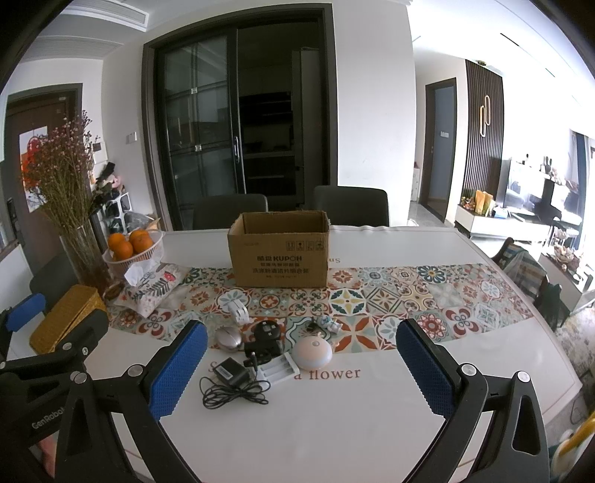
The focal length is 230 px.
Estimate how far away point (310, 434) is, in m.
0.268
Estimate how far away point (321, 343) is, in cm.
39.0
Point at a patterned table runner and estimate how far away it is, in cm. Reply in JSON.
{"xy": [372, 297], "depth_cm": 53.8}
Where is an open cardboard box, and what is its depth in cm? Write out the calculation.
Location: (280, 256)
Edges: (228, 249), (328, 249)
Apparent size = 328 - 228 = 100 px
True size ≈ 23.4 cm
Depth = focal length × true size / apparent size = 230 × 23.4 / 100 = 53.8 cm
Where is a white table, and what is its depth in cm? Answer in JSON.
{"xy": [335, 427], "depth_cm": 27.6}
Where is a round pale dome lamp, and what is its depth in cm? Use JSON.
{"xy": [312, 352], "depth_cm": 37.3}
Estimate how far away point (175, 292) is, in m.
0.569
